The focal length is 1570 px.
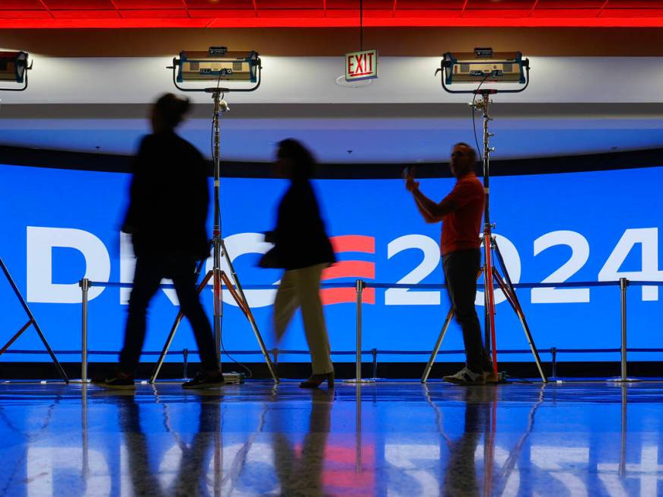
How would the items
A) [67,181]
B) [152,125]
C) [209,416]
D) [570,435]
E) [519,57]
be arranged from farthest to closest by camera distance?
1. [67,181]
2. [519,57]
3. [152,125]
4. [209,416]
5. [570,435]

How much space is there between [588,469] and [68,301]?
14711 millimetres

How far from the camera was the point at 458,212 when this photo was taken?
341 inches

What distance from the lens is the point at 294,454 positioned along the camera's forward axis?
3141mm

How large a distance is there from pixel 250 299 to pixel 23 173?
9.65 feet

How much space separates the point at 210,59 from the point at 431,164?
25.6 ft

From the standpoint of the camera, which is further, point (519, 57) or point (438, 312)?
point (438, 312)

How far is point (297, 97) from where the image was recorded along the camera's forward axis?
1223 cm

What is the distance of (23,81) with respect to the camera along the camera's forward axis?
11311mm

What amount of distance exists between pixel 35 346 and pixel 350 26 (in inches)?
245

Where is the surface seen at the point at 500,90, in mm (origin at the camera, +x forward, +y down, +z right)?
(10966, -1100, 1180)

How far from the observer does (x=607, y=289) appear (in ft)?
56.8

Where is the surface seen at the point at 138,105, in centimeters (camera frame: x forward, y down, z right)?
(1221, -111, -150)

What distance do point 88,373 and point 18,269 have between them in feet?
4.40

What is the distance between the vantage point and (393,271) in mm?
18217

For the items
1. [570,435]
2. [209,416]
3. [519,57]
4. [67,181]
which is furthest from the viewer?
[67,181]

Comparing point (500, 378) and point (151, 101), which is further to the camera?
point (151, 101)

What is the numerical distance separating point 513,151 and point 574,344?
228 cm

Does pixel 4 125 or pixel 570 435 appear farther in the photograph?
pixel 4 125

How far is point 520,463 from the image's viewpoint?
294 centimetres

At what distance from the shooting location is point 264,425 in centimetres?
416

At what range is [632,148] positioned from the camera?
17148 mm

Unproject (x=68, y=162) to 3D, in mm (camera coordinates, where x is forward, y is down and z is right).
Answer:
(17383, -951, -2913)
